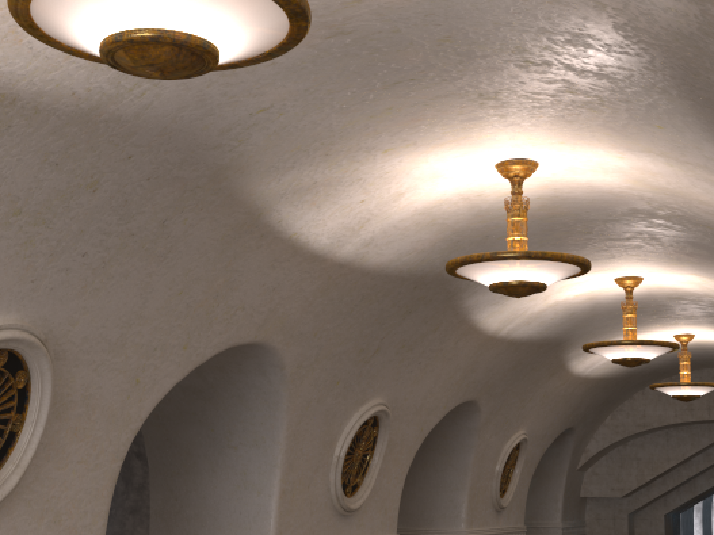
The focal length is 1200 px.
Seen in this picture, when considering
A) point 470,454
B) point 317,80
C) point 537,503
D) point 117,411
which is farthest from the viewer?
point 537,503

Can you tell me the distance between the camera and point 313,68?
651cm

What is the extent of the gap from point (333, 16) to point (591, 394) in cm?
1479

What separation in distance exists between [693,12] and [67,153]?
3240 millimetres

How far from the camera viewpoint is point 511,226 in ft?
27.7

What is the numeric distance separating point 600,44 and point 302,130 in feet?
6.92

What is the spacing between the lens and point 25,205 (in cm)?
637

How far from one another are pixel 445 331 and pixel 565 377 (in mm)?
5637

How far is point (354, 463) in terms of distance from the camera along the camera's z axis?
1230cm

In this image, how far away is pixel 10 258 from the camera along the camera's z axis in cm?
656

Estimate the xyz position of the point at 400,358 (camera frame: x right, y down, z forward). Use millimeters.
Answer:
(436, 917, 12138)

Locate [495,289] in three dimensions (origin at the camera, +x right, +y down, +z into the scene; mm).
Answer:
(958, 151, 8374)

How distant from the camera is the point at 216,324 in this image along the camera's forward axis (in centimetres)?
879

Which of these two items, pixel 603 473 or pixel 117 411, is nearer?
pixel 117 411

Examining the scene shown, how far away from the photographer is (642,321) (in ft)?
52.3

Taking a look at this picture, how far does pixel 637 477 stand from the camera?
22.7 m

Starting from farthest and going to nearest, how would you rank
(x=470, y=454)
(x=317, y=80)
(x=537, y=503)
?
(x=537, y=503)
(x=470, y=454)
(x=317, y=80)

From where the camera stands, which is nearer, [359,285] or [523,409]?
[359,285]

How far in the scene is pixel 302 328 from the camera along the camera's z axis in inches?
392

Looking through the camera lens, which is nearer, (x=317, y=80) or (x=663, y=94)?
(x=663, y=94)

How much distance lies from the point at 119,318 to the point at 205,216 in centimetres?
88

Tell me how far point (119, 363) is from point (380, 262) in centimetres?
275

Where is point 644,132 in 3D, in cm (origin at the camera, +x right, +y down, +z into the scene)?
(171, -81, 723)
